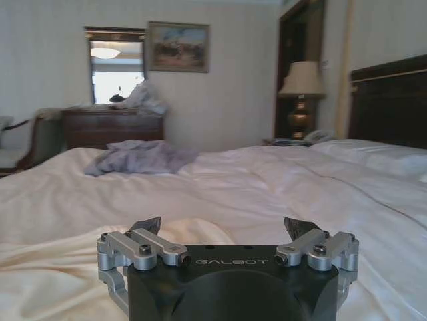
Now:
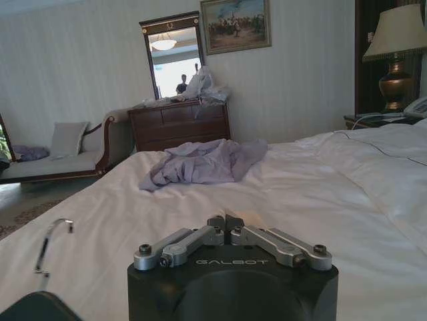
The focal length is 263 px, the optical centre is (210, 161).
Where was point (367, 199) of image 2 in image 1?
[266, 185]
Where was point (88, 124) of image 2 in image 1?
[11, 119]
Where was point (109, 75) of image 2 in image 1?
[42, 72]
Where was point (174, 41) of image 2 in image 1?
[117, 52]
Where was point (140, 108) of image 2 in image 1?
[75, 109]
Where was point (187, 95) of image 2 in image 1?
[127, 104]
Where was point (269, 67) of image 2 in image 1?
[204, 91]
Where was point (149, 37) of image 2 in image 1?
[92, 42]
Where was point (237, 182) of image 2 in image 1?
[173, 173]
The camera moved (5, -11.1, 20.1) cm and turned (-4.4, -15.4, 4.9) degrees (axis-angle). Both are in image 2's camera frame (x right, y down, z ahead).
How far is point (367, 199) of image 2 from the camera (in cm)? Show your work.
In image 1: (266, 185)
Lens distortion: small
Corrected for the turn = (266, 185) rotated by (4.4, 15.4, -4.9) degrees = (347, 157)
Shift in y = 157 - 199 = -42 px
Pixels from centre = 157 - 161 = -4 px
Depth = (focal length * move down - pixels from centre * move ahead) / shift = (263 * (-11.1) - (-4) * 20.1) / (-42) = (-2919.3 - (-80.4)) / (-42) = -2838.9 / (-42) = 67.6 cm
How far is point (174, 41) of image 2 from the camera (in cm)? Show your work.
In image 1: (117, 52)
Lens distortion: small
Corrected for the turn = (117, 52) rotated by (4.4, 15.4, -4.9) degrees = (180, 40)
Shift in x = 180 - 174 = 6 px, too small to triangulate
Depth ≈ 309.7 cm
